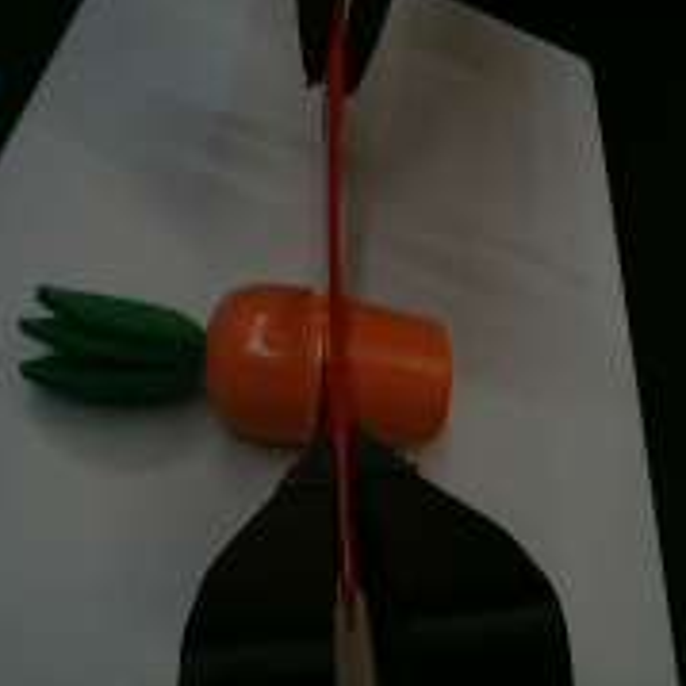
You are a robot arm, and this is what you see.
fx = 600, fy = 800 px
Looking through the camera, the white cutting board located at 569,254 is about 30 cm away.
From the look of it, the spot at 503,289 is 28 cm from the camera.
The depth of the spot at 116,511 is 19 cm.
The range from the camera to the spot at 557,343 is 27 cm.
